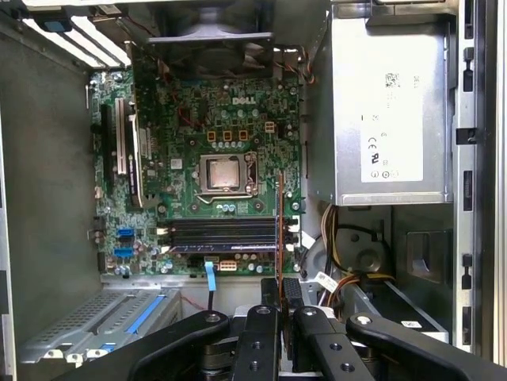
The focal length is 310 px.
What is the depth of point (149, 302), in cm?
34.4
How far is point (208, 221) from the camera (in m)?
0.363
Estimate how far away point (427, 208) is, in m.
0.262
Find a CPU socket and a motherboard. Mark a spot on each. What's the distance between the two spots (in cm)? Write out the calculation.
CPU socket: at (226, 175), depth: about 36.0 cm
Motherboard: at (194, 155), depth: about 36.6 cm
Offset across the image: about 4.4 cm
Depth offset = 36.6 - 36.0 = 0.6 cm
Distance = sqrt(offset across the image^2 + depth offset^2) = sqrt(4.4^2 + 0.6^2) = 4.4 cm
